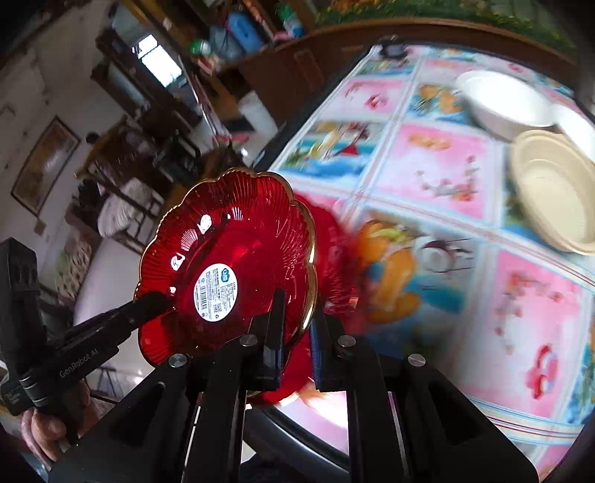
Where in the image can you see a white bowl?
[502, 100]

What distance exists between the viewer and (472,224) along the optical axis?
6.49 inches

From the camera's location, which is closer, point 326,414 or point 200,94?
point 326,414

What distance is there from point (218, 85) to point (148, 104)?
2220mm

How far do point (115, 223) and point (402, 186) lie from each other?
5.420 ft

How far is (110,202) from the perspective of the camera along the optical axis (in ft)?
4.482

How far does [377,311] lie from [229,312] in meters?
0.116

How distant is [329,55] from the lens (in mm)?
1041

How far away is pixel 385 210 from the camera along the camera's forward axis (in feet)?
0.705

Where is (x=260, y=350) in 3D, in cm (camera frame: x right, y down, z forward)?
(-1.2, 3.9, 7.6)

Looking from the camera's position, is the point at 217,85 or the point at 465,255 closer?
the point at 465,255

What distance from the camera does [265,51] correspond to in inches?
41.34

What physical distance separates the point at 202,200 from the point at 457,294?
0.224 m

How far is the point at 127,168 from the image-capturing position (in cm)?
87.4

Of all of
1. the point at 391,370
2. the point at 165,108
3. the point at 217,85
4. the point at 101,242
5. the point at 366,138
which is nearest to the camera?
the point at 391,370

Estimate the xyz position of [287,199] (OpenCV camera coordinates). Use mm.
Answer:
(-4, -26, 136)

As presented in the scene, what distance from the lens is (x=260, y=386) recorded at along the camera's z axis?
0.065 m

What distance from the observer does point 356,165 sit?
258mm
